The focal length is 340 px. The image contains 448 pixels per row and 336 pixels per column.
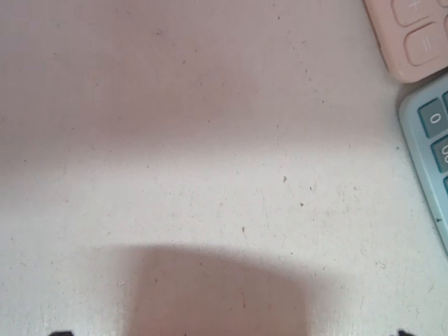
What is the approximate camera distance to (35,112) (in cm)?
15.2

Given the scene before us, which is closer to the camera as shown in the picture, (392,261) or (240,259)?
(240,259)

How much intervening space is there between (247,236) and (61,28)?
0.422ft

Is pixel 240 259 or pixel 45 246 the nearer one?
pixel 45 246

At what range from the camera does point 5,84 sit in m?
0.148

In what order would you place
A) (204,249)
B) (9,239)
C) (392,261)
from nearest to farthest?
(9,239)
(204,249)
(392,261)

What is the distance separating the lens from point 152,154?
0.167 metres

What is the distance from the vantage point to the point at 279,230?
0.189m

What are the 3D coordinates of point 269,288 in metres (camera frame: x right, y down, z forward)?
(0.025, 0.061, 0.190)

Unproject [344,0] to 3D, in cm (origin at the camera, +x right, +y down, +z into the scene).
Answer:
(6.8, -8.8, 19.1)

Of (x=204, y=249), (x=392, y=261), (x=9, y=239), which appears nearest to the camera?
(x=9, y=239)

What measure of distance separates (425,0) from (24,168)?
0.220 m

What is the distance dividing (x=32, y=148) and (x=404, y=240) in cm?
21.1

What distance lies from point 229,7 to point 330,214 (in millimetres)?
118

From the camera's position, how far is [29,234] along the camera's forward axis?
0.155 meters

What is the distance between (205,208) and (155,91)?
0.060m

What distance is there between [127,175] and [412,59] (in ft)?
0.544

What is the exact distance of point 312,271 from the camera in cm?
19.7

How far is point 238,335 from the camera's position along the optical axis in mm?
187

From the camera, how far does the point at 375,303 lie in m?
0.210

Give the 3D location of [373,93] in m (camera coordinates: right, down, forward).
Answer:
(0.087, -0.041, 0.200)

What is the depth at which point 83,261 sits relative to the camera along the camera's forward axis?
163 millimetres
